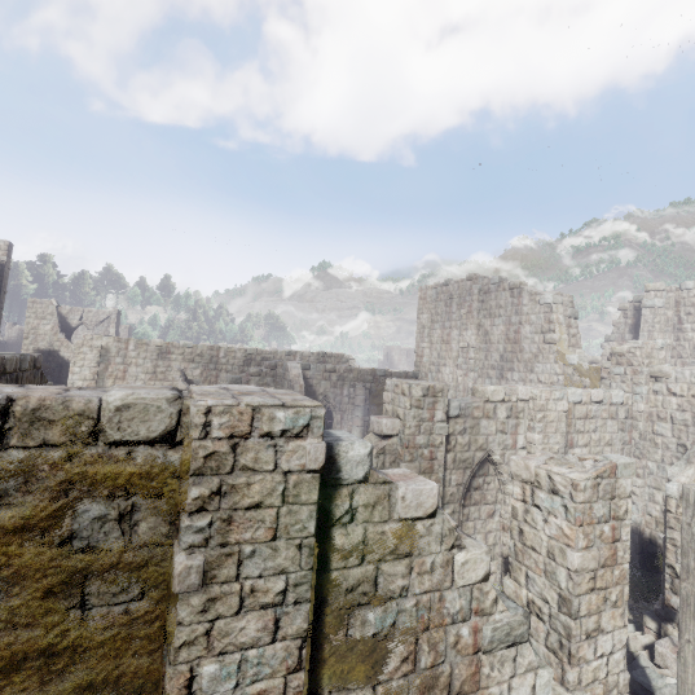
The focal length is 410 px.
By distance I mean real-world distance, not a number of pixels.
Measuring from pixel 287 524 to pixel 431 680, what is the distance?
317 cm

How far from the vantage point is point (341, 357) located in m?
29.9

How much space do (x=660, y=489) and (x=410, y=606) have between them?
44.8 ft

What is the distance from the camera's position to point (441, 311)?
26.8m

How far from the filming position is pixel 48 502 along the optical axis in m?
3.74

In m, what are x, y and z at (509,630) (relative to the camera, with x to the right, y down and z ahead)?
(2.29, 3.99, 5.84)

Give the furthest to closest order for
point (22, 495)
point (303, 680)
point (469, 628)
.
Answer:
point (469, 628) > point (303, 680) > point (22, 495)

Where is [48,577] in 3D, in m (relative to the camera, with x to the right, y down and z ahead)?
(-2.55, 1.97, 3.74)

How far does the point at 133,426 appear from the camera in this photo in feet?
13.1

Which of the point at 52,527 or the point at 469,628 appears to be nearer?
the point at 52,527

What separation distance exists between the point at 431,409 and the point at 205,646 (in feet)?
25.9

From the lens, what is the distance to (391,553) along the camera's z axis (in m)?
5.06

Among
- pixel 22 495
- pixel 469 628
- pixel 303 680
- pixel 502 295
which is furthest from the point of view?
pixel 502 295

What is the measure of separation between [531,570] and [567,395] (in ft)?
27.1

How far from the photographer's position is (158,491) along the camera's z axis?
13.3 ft

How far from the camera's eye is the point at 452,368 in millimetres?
25433

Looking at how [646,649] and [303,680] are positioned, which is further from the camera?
[646,649]

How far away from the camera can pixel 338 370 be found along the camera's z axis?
1007 inches

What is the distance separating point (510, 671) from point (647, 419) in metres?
12.4

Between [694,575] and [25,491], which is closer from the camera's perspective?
[25,491]

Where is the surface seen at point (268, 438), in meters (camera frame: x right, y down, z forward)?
(-0.77, 0.90, 4.16)

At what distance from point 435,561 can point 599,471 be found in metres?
2.97

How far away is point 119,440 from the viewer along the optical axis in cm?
395
